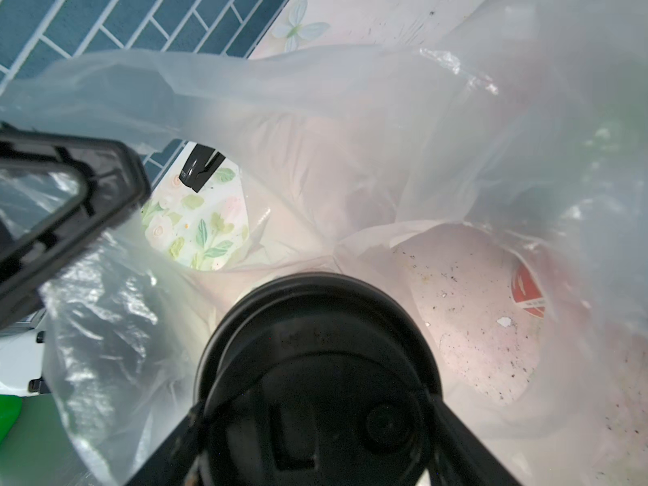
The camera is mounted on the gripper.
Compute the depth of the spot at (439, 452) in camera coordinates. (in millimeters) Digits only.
69
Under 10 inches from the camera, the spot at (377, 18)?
Nope.
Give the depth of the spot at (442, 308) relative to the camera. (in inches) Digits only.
12.3
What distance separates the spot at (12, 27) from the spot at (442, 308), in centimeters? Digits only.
61.1
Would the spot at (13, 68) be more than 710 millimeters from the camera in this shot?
Nope.
